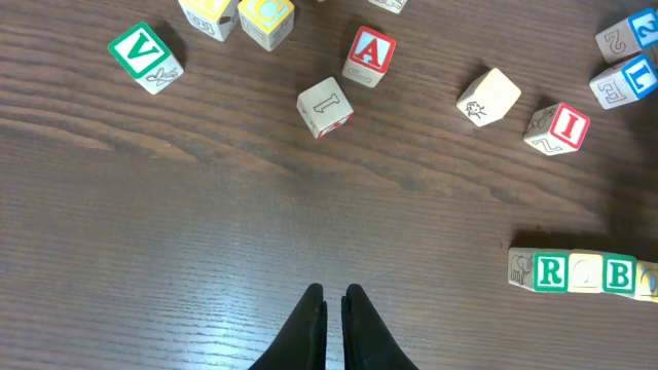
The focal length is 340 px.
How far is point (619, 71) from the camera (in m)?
0.275
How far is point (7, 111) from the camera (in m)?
0.234
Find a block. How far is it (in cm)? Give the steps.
Position in the image: (142, 54)
Edges: (129, 73), (163, 43)
Size in the image = sqrt((163 - 129)^2 + (73 - 43)^2) = 45 px
Real size: about 3.0 cm
Distance = focal length * real size / size in the image = 340 * 3.0 / 45 = 22.7 cm
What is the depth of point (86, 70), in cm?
24.3
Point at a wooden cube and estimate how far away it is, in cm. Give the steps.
Position in the image: (373, 45)
Edges: (359, 82), (379, 33)
Size in the image = sqrt((379 - 359)^2 + (82 - 33)^2) = 53 px
Real size: about 3.8 cm
Distance = focal length * real size / size in the image = 340 * 3.8 / 53 = 24.4 cm
